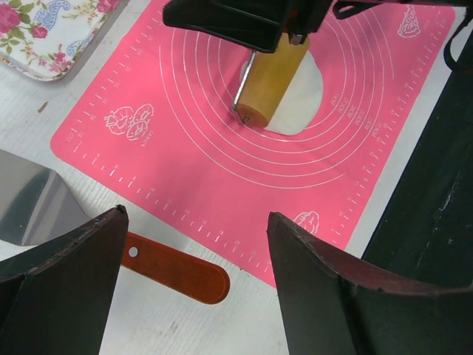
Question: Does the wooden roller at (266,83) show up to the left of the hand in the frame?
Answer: no

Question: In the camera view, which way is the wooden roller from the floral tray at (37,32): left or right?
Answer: right

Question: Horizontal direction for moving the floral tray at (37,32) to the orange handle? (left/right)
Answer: right

